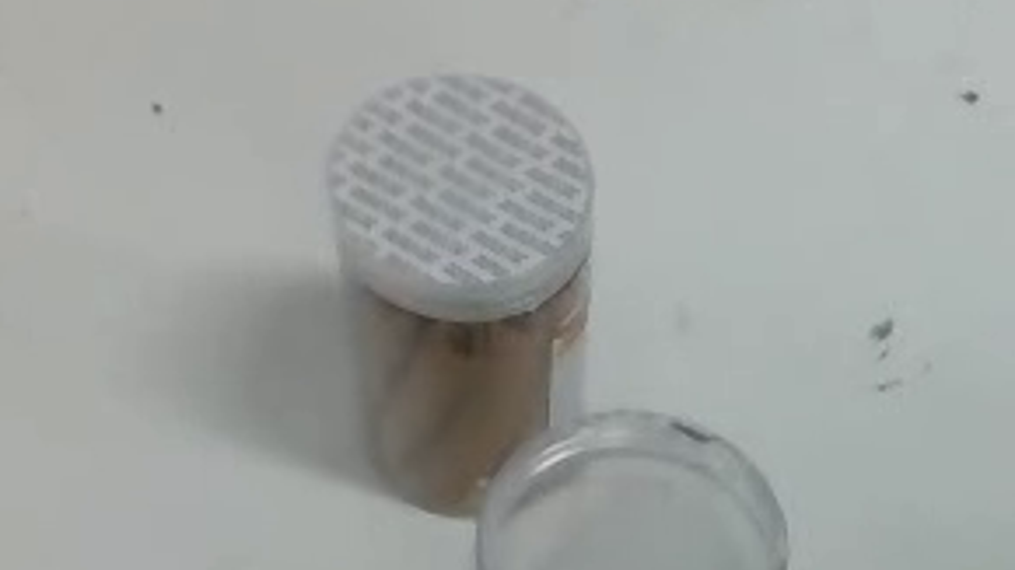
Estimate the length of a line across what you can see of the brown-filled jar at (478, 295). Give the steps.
Physical size ≈ 5.7 cm
Edge pixels: (355, 295), (586, 295)
Apparent size = 586 − 355 = 231 px
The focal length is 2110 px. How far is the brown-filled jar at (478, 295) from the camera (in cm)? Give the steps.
Distance from the camera = focal length × physical size / apparent size = 2110 × 5.7 / 231 = 52.1 cm
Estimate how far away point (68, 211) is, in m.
0.64
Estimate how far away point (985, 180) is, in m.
0.69
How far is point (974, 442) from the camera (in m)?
0.64
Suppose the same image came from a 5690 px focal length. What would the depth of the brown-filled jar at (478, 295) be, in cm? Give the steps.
Distance from the camera = focal length × physical size / apparent size = 5690 × 5.7 / 231 = 140.4 cm
